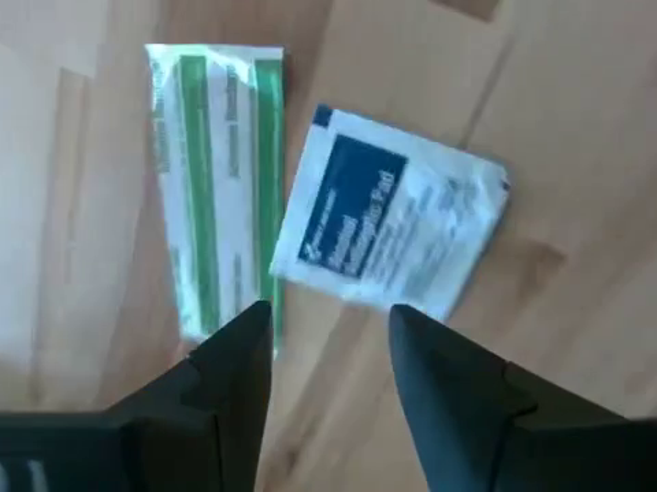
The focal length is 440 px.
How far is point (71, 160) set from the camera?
128 mm

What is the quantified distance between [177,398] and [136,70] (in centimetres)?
9.3

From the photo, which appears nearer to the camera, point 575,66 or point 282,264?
point 575,66

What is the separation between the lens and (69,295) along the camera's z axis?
0.149 metres

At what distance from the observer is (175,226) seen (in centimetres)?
13.0

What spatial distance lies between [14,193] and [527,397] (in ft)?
0.504

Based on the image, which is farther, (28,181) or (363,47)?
(28,181)

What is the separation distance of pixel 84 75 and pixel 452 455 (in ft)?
0.419

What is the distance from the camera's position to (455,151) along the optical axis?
0.359ft

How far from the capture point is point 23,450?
3.3 centimetres

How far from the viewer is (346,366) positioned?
0.139 metres

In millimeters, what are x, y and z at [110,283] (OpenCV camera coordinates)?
(-73, 13, 143)

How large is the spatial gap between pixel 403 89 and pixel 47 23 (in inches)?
3.78

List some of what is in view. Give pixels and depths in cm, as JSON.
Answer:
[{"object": "green-striped strip", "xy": [205, 181], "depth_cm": 12.3}]

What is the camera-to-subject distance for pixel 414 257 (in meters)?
0.122

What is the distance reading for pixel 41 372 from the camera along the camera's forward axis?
0.166 m

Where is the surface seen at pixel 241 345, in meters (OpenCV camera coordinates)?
(-0.016, 0.018, 0.078)
